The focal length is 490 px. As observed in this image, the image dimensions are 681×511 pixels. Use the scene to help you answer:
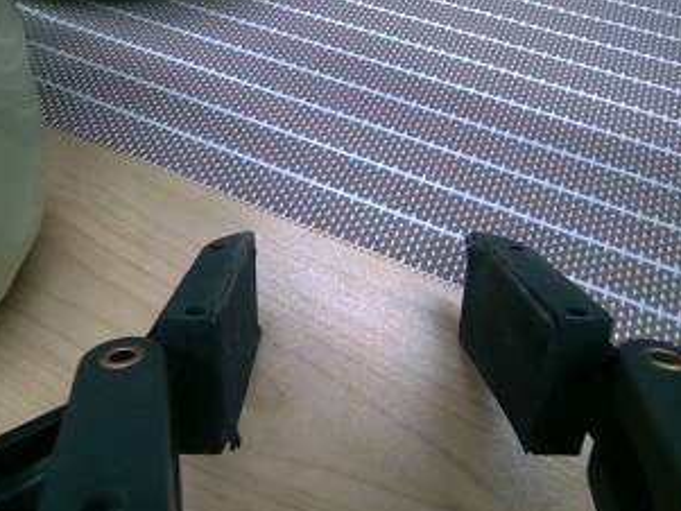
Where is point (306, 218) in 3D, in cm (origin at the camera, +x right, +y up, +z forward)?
(-0.9, 0.9, 12.4)

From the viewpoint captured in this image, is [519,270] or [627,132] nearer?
[519,270]

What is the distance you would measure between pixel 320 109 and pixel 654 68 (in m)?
0.104

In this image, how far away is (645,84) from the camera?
151mm

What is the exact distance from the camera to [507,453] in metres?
0.098

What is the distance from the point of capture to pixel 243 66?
0.151 meters

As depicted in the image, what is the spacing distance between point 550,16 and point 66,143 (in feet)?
0.518

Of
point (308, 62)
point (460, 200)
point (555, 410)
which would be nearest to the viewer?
point (555, 410)

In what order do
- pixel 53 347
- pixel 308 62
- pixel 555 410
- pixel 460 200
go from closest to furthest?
pixel 555 410, pixel 53 347, pixel 460 200, pixel 308 62

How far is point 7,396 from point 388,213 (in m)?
0.095

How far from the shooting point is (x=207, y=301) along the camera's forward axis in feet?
0.235

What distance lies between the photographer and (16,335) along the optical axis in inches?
4.21

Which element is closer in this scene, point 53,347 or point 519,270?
point 519,270

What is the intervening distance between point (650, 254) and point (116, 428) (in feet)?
0.401

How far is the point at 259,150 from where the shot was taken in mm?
135

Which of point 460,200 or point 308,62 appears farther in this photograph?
point 308,62

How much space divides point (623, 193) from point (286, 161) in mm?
89

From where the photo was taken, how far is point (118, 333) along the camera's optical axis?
0.108 metres

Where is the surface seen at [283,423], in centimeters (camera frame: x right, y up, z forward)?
(-1.2, -3.4, 9.9)

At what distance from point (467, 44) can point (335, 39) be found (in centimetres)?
4.2

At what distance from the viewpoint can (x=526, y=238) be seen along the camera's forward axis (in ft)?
0.402

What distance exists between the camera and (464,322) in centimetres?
10.8

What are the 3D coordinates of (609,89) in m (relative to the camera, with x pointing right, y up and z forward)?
(0.080, 0.050, 0.149)
